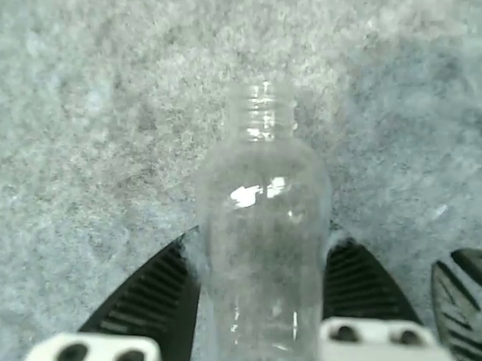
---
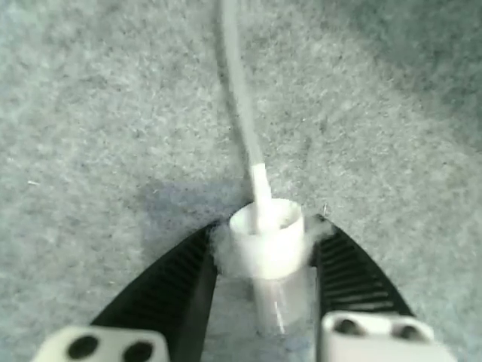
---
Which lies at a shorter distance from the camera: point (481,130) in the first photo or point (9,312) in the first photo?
point (481,130) in the first photo

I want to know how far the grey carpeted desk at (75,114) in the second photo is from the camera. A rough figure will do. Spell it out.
ten centimetres

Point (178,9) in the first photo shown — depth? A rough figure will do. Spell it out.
twelve centimetres

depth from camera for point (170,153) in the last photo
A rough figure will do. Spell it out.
eleven centimetres

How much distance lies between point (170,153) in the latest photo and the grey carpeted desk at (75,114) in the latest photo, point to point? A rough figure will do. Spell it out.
three centimetres

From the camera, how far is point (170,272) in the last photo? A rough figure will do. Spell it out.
ten centimetres

